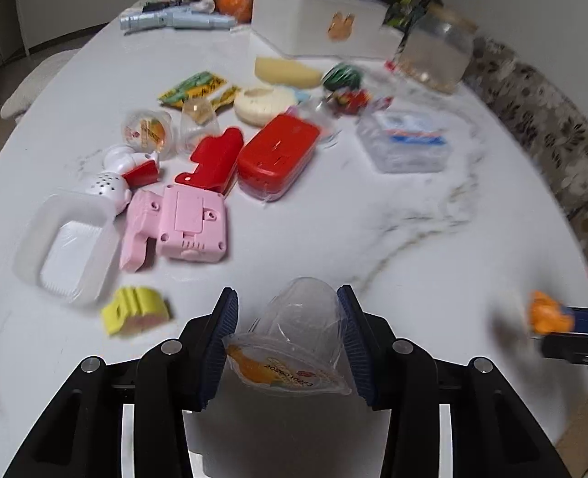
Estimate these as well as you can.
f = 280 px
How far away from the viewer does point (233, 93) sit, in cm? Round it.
It's roughly 26 cm from the lens.
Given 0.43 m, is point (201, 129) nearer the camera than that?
Yes.
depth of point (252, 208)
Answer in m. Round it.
It's roughly 0.20 m from the lens.
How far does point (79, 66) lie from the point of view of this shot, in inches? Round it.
11 in.
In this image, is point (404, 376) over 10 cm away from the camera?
No.
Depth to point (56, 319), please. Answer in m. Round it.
It's roughly 0.13 m from the lens.
